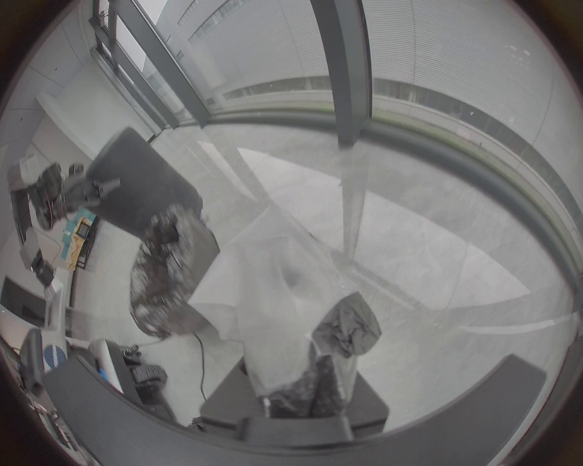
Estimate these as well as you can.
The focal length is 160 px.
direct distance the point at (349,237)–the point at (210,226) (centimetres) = 51
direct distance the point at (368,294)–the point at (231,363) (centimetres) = 41
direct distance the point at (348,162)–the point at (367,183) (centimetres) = 12
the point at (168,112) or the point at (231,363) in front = point at (231,363)
